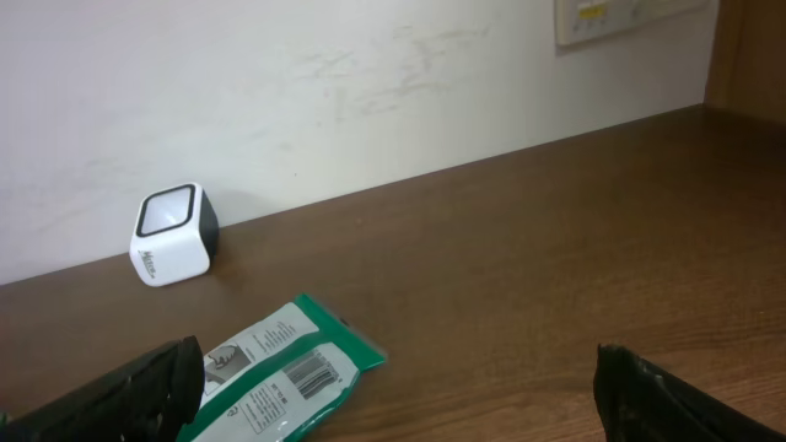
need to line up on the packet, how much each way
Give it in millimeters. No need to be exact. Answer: 84 millimeters to the left / 167 millimeters down
